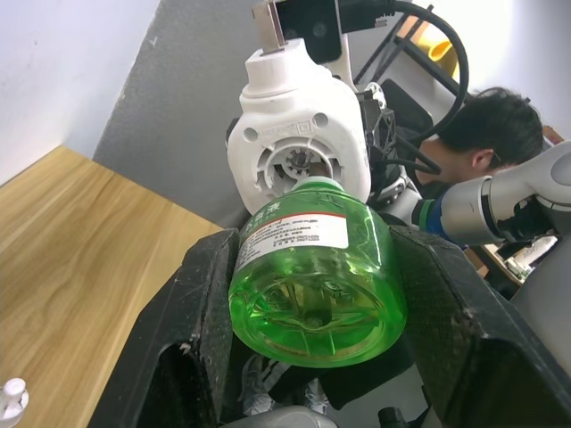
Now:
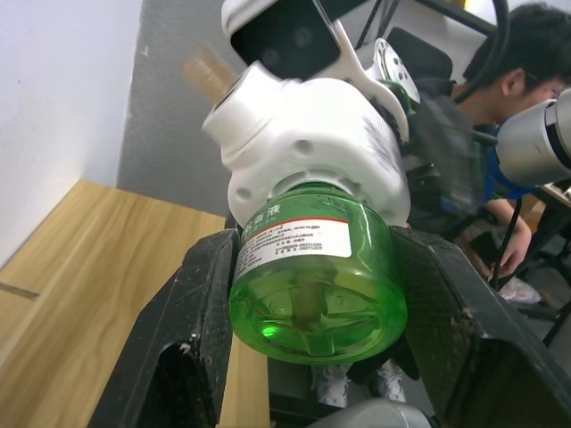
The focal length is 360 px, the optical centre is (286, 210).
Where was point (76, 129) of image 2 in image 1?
[71, 97]
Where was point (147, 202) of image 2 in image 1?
[122, 182]
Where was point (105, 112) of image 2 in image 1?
[101, 88]
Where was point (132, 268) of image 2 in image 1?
[95, 240]
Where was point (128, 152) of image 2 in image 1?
[113, 130]
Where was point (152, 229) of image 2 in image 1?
[121, 208]
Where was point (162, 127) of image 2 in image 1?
[152, 114]
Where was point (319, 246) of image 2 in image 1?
moved
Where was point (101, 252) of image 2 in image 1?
[68, 218]
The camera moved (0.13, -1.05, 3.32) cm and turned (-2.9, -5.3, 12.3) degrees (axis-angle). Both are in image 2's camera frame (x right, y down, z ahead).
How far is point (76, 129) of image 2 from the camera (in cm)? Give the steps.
In image 1: (71, 97)
Lens distortion: small
With the camera's turn undone = (71, 97) rotated by (2.9, 5.3, -12.3) degrees = (91, 127)
Shift in x = 91 - 76 = 15 px
Pixels from centre = 91 - 286 = -195 px
Depth = (focal length * move right - pixels from centre * move ahead) / shift = (360 * 0.13 - (-195) * 3.32) / 15 = (46.8 - (-647.4)) / 15 = 694.2 / 15 = 46.3 cm
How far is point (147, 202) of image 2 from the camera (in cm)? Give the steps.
In image 1: (122, 182)
Lens distortion: small
With the camera's turn undone = (122, 182) rotated by (2.9, 5.3, -12.3) degrees = (156, 196)
Shift in x = 156 - 147 = 9 px, too small to triangulate
Estimated depth: about 55.1 cm
